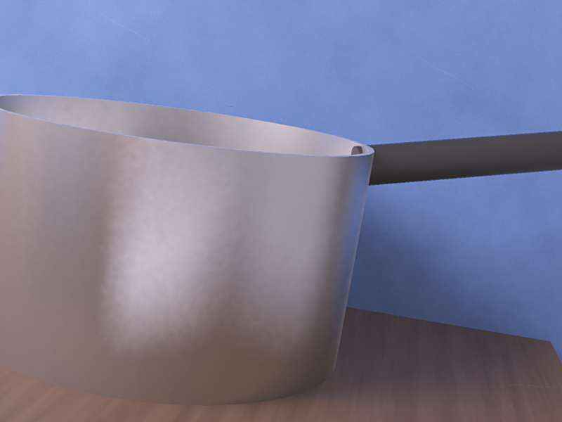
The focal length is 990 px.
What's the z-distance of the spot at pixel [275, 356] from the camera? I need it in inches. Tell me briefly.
The spot at pixel [275, 356] sits about 17.7in away.

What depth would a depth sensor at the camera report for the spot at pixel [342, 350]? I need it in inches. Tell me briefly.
I'd say 21.6in.

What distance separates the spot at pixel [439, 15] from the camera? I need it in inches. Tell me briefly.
24.1in or so.

